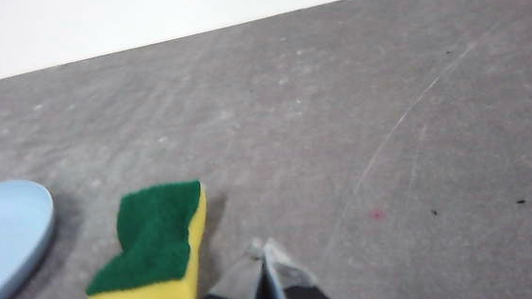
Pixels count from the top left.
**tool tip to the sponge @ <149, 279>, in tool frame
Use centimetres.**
7.0 cm left, 8.5 cm down and 10.6 cm forward

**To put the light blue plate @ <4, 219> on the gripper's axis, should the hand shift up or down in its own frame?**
down

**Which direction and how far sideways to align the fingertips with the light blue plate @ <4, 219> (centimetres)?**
25.5 cm left

